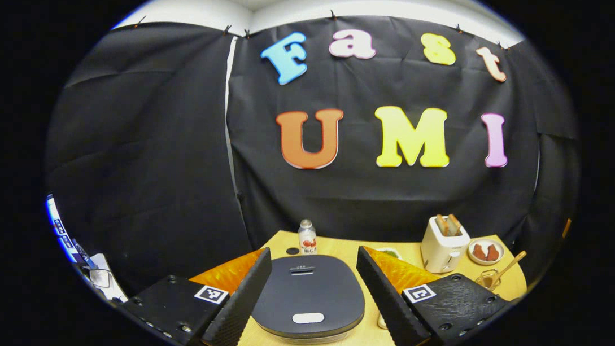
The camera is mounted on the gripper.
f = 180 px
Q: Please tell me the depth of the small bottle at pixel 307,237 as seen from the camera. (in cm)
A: About 55.9 cm.
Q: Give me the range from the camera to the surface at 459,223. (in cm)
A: About 39.8 cm.
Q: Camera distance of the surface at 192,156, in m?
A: About 0.750 m.
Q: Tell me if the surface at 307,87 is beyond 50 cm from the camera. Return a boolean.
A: True
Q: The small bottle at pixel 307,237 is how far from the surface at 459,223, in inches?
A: About 20.0 in.
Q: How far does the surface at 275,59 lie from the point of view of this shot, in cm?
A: About 81.5 cm.
